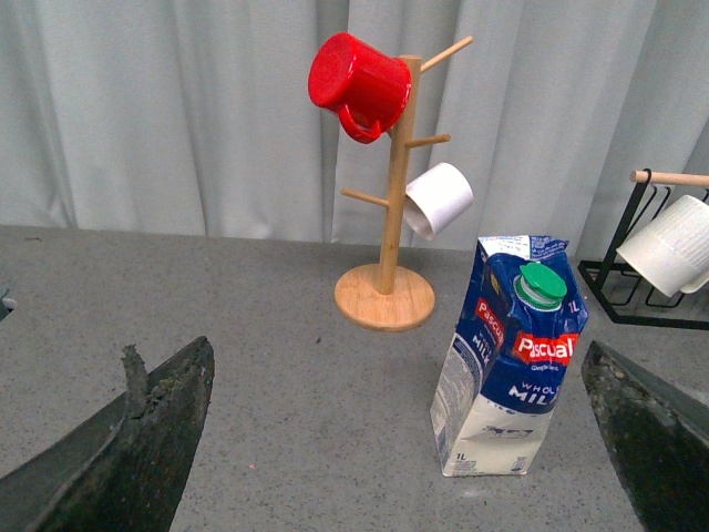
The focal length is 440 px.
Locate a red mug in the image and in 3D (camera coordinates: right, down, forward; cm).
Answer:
[360, 78], at (0.6, -16.5, 37.3)

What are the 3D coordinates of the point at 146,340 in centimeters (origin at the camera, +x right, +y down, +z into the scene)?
(-23.2, 7.6, 49.6)

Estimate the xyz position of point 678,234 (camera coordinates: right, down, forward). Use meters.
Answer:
(0.376, -0.045, 0.507)

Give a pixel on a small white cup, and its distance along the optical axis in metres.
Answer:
[438,200], 0.497 metres

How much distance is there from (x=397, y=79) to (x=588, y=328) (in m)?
0.395

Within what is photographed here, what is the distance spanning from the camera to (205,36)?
21.68 inches

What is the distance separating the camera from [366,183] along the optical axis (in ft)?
2.060

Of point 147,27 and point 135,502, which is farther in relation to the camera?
point 147,27

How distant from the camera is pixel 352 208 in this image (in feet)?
2.187

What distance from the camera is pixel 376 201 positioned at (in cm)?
48.8

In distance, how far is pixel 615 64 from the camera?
559 mm

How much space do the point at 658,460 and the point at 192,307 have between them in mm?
535

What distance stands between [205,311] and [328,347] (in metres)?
0.161

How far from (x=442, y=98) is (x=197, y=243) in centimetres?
41.0

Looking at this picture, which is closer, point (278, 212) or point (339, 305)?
point (339, 305)

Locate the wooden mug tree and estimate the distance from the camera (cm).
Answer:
(388, 278), 56.2 cm

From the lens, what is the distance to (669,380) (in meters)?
0.495

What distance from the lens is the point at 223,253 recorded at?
2.145ft

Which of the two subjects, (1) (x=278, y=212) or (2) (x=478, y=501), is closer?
(2) (x=478, y=501)

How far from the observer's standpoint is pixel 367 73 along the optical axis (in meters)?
0.375
